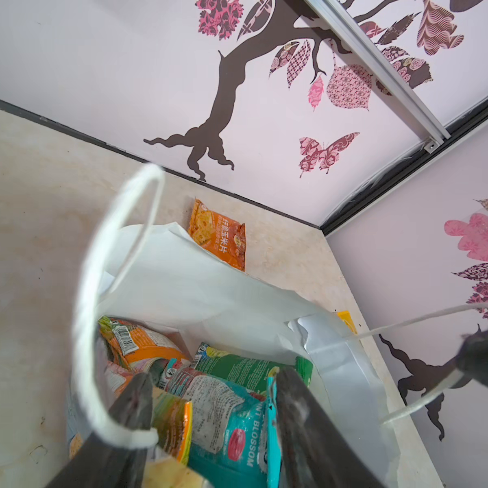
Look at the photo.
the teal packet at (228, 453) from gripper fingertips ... 14.6 cm.
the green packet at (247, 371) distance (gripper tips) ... 19.9 cm.
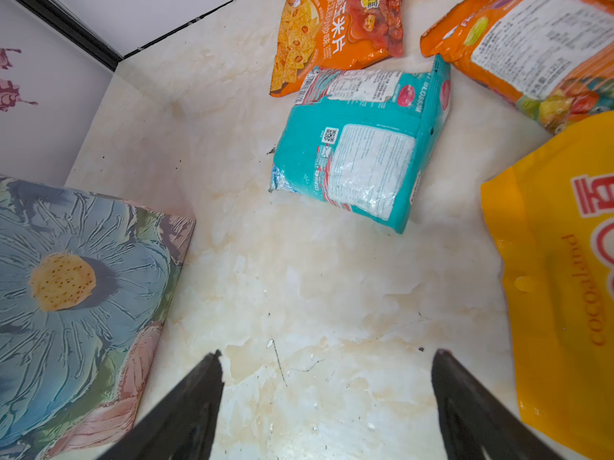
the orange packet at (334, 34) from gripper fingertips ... 28.8 cm.
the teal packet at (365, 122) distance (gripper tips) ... 15.7 cm.
